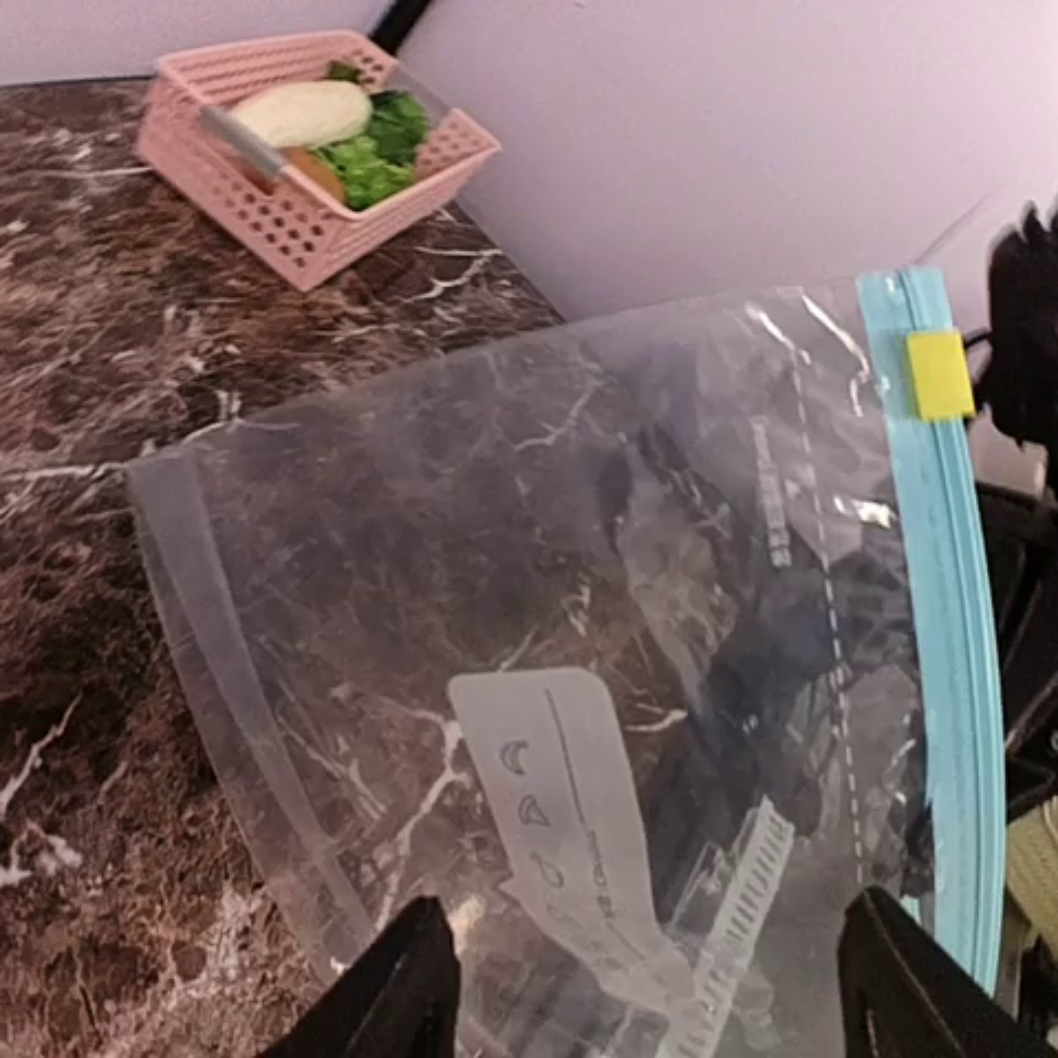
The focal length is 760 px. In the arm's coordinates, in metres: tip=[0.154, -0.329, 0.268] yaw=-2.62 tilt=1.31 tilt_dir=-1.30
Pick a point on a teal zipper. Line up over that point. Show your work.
Teal zipper: at (904, 303)
Where the gripper would land: (222, 1014)
Offset right in the image ~ -0.004 m
Offset up in the image ~ 0.073 m
Image right, in the arm's axes = (cos(yaw), sin(yaw)) = (cos(-2.62), sin(-2.62)) = (-0.867, -0.498)
Image up, in the arm's axes = (-sin(yaw), cos(yaw)) = (0.498, -0.867)
Move = offset right * image right + offset up * image up = -0.004 * (-0.867, -0.498) + 0.073 * (0.498, -0.867) = (0.040, -0.061) m
New position = tip + move = (0.154, -0.329) + (0.040, -0.061) = (0.194, -0.390) m
Distance to move = sqrt(0.040**2 + (-0.061)**2) = 0.073 m
Lined up to begin with (within 0.02 m)? 0.073 >= 0.02, so no
